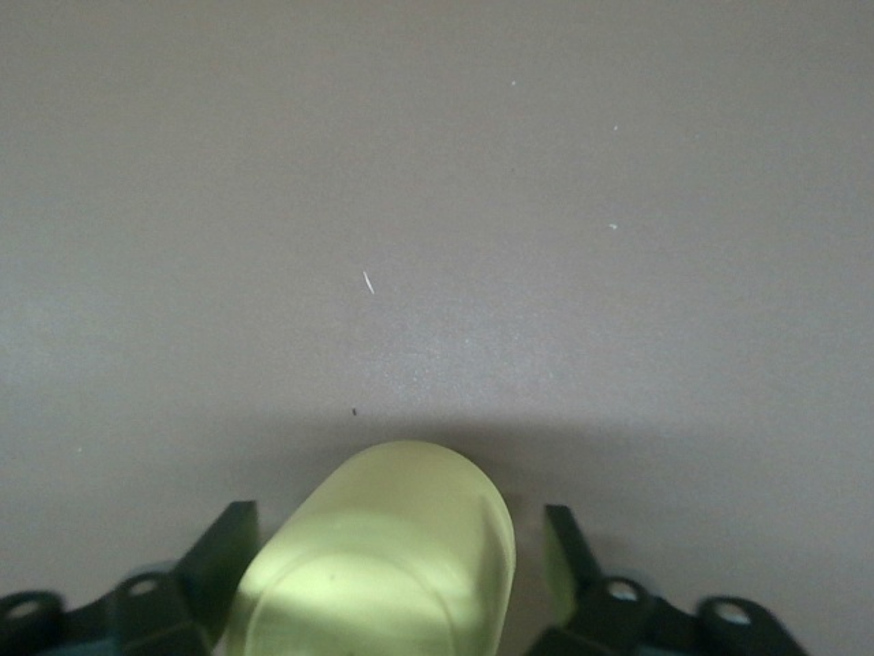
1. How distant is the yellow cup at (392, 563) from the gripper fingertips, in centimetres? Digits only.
5.7
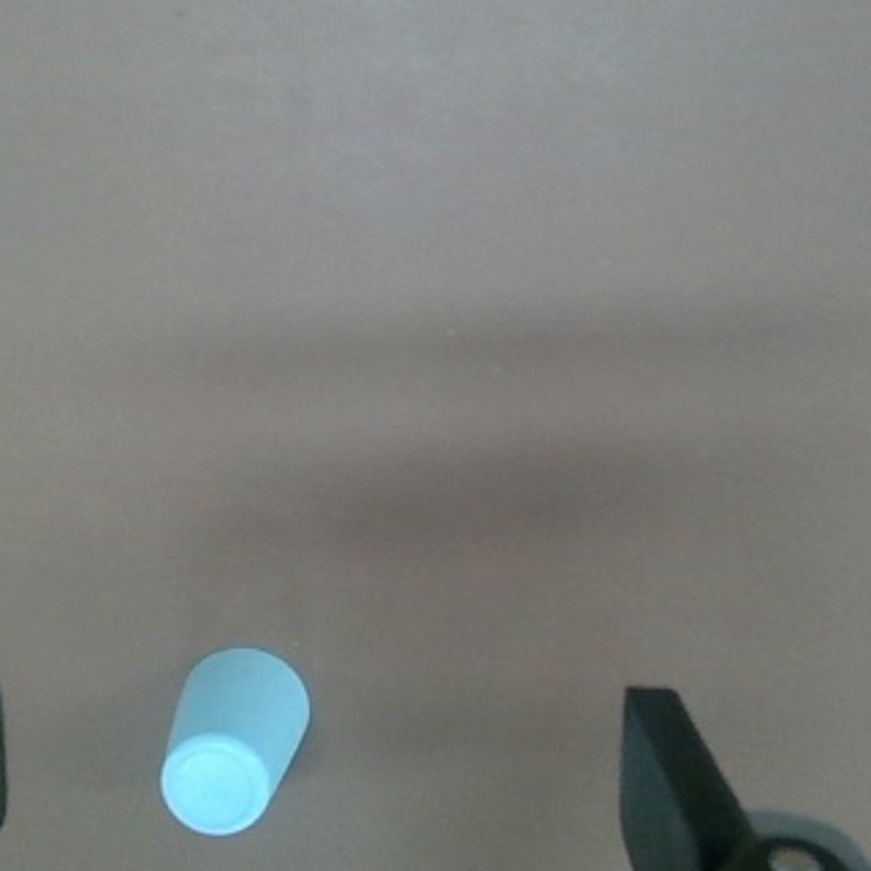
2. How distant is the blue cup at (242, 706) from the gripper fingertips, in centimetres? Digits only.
43.2
